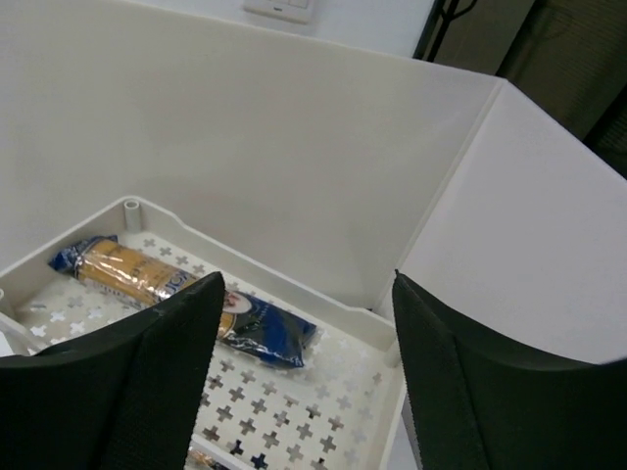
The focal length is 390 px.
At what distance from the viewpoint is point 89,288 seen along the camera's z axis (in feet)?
1.366

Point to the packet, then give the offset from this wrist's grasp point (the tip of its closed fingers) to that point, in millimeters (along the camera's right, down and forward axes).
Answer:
(147, 274), offset (-180, 26, 258)

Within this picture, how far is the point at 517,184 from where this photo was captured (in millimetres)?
509

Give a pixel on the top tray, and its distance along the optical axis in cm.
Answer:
(323, 393), 39.9 cm

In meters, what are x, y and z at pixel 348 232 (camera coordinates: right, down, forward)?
(0.048, 0.000, 0.707)

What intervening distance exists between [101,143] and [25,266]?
208mm

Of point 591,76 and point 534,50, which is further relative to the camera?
point 534,50

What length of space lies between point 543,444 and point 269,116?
1.703ft

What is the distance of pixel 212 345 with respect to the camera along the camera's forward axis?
13.8 centimetres

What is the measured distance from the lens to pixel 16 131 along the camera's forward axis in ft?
1.595

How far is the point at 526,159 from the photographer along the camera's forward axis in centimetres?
49.6

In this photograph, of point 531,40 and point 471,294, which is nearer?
point 471,294

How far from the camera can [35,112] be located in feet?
1.552

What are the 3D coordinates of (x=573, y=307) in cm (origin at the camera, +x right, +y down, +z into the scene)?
(28.0, 8.4, 42.4)

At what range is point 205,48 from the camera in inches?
17.94

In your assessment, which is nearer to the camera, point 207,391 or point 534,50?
point 207,391

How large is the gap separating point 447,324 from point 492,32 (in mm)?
3350

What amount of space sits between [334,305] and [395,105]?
297mm

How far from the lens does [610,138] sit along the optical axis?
2136 millimetres
